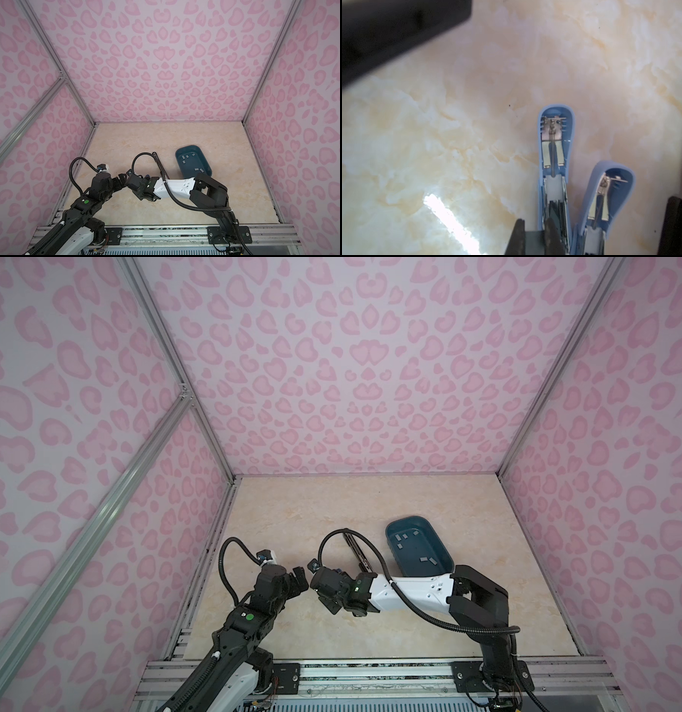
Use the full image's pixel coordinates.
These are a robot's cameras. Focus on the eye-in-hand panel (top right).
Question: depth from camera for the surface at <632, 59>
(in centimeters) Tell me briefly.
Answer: The distance between the lens and the surface at <632, 59> is 16.0 centimeters.

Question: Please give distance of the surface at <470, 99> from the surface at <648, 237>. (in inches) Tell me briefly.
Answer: Between the surface at <470, 99> and the surface at <648, 237>, the distance is 7.8 inches.

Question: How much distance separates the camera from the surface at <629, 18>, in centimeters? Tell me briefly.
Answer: The surface at <629, 18> lies at roughly 16.8 centimeters from the camera.

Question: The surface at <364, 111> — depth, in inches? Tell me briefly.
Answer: Along the camera's viewing axis, the surface at <364, 111> is 6.0 inches out.

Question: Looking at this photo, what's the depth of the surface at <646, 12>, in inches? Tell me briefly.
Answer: The camera is separated from the surface at <646, 12> by 6.7 inches.

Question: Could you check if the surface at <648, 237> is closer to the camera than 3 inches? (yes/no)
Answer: No.

